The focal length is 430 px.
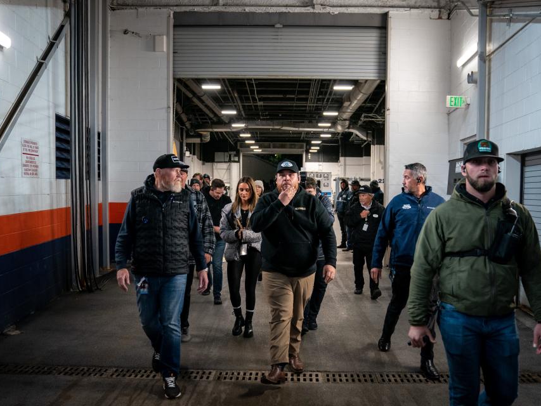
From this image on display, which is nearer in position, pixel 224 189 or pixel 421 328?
pixel 421 328

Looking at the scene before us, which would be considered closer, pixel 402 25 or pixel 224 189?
pixel 224 189

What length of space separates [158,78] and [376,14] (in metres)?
4.22

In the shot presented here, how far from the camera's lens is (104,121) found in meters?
7.90

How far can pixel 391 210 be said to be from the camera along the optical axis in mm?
3896

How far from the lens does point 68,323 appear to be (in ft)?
16.3

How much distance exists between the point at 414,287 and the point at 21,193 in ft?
15.1

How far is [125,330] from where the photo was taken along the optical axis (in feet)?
15.5

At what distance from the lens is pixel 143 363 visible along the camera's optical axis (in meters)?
3.82

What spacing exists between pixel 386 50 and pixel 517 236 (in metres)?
6.67

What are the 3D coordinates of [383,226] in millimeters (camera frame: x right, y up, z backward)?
(1042, -214, -3956)

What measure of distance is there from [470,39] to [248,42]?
3.83 m

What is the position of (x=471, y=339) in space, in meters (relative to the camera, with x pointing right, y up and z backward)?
(1.02, -0.69, -2.16)

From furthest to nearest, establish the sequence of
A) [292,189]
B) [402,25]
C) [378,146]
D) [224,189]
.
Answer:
[378,146]
[402,25]
[224,189]
[292,189]

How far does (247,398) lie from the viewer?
3.19m

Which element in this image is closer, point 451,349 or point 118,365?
point 451,349

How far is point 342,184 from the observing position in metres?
11.9

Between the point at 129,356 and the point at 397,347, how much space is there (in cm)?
255

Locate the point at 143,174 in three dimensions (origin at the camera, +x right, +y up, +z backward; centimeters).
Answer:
(-241, 53, -819)

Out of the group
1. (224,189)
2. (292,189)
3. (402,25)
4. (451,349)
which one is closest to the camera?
(451,349)

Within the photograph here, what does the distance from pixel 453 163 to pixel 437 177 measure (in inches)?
42.8

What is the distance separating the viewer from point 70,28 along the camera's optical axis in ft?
20.6

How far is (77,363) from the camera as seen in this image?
3.83 m
